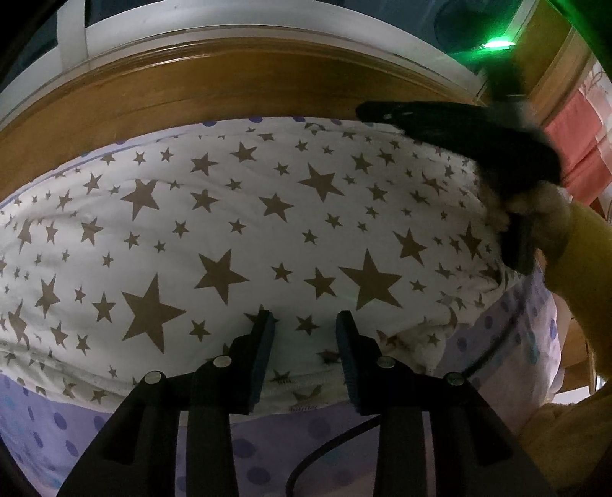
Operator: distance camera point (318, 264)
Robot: approximately 0.143 meters
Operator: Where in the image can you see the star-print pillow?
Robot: (244, 237)
